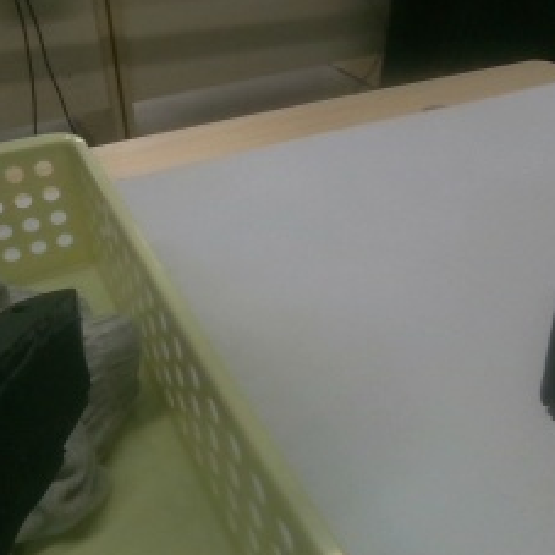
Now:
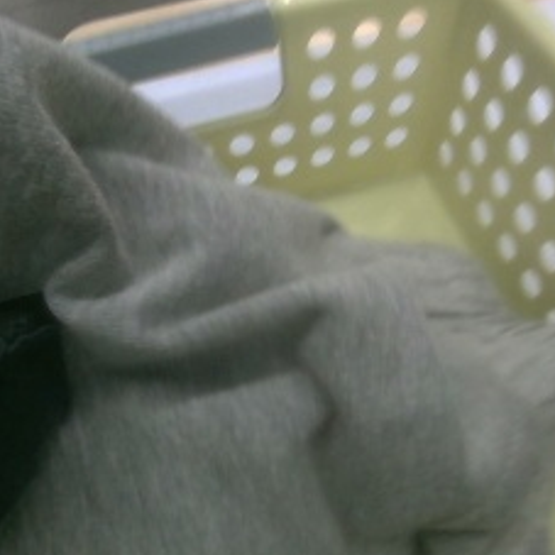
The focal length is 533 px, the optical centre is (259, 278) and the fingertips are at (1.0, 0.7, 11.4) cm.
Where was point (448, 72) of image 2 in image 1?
[84, 198]
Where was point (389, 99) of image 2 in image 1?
[48, 215]
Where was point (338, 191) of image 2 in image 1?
[36, 278]
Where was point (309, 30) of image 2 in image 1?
out of view
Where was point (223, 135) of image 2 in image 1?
out of view
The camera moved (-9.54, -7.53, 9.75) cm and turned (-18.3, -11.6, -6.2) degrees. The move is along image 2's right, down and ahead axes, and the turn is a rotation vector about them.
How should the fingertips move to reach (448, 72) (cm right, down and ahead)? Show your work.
Same point in image 1: (84, 198)
Lens distortion: small
Corrected for the turn = (84, 198) rotated by (18.3, 11.6, 6.2) degrees = (205, 2)
Shift in x = 205 − 448 = -243 px
Pixels from centre = 205 − 259 = -54 px
Depth = (focal length × move right − pixels from centre × move ahead) / shift = (533 × (-9.54) − (-54) × 9.75) / (-243) = (-5084.82 − (-526.5)) / (-243) = -4558.32 / (-243) = 18.8 cm
Right of the camera = (x − centre x) × depth / focal length = (448 − 259) × 18.8 / 533 = 6.7 cm
Down from the camera = (y − centre y) × depth / focal length = (72 − 278) × 18.8 / 533 = -7.3 cm
Offset = (right, down, depth) − fingertips = (6.7, -7.3, 18.8) − (1.0, 0.7, 11.4) = (5.7, -8.0, 7.4) cm
Would closing now pinch that exact spot? no
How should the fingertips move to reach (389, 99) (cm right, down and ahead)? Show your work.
Same point in image 1: (48, 215)
Lens distortion: small
Corrected for the turn = (48, 215) rotated by (18.3, 11.6, 6.2) degrees = (169, 20)
Shift in x = 169 − 389 = -220 px
Pixels from centre = 169 − 259 = -90 px
Depth = (focal length × move right − pixels from centre × move ahead) / shift = (533 × (-9.54) − (-90) × 9.75) / (-220) = (-5084.82 − (-877.5)) / (-220) = -4207.32 / (-220) = 19.1 cm
Right of the camera = (x − centre x) × depth / focal length = (389 − 259) × 19.1 / 533 = 4.7 cm
Down from the camera = (y − centre y) × depth / focal length = (99 − 278) × 19.1 / 533 = -6.4 cm
Offset = (right, down, depth) − fingertips = (4.7, -6.4, 19.1) − (1.0, 0.7, 11.4) = (3.7, -7.1, 7.7) cm
Would closing now pinch that exact spot? no
